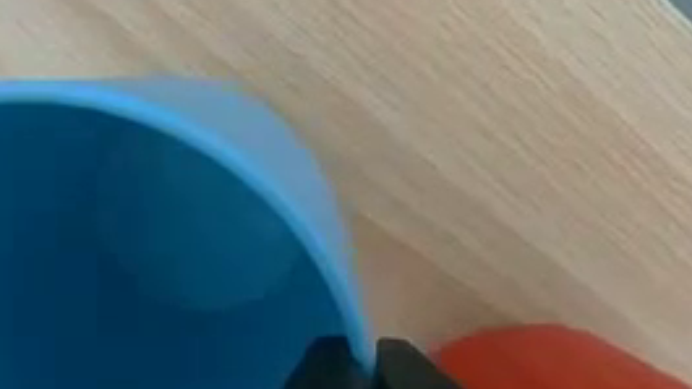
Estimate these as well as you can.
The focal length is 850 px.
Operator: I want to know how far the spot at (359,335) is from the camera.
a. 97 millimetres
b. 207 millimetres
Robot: a
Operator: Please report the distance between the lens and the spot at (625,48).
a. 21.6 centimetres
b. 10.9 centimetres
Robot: a
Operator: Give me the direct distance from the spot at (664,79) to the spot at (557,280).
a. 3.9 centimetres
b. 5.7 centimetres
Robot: b
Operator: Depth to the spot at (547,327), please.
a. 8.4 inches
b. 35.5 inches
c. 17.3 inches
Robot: a
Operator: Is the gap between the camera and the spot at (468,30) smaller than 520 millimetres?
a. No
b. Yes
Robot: b
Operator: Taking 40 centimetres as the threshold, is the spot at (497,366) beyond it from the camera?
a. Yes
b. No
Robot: b
